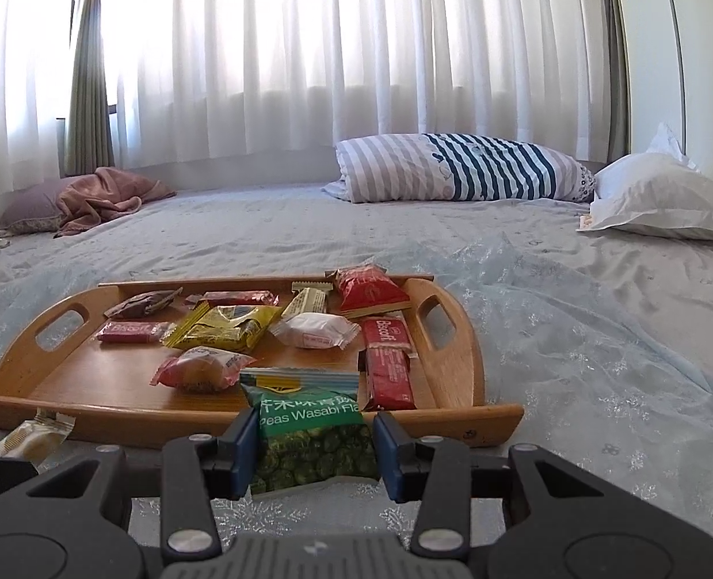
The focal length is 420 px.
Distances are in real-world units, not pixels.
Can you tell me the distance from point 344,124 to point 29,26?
4.403 ft

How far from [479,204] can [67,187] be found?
4.097ft

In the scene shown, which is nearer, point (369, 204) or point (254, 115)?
point (369, 204)

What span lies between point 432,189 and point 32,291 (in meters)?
1.069

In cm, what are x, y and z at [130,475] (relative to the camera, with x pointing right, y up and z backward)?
(-4.8, -4.0, -7.7)

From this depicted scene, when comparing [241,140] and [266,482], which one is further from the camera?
[241,140]

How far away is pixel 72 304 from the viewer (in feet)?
1.158

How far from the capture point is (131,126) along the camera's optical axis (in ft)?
5.172

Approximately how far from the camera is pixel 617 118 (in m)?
1.565

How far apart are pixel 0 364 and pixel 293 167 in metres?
1.562

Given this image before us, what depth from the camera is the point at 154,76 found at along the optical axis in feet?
5.003

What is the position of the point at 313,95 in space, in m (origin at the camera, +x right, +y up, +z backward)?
(-0.160, 0.785, -1.612)

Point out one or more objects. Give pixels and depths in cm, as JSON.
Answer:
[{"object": "wafer pack", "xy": [35, 437], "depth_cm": 14.9}]

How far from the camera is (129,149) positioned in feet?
5.263

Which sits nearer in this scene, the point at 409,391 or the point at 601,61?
the point at 409,391

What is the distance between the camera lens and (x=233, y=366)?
26.4cm

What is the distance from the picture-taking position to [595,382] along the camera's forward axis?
0.280 metres

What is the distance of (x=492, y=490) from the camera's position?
3.38 inches
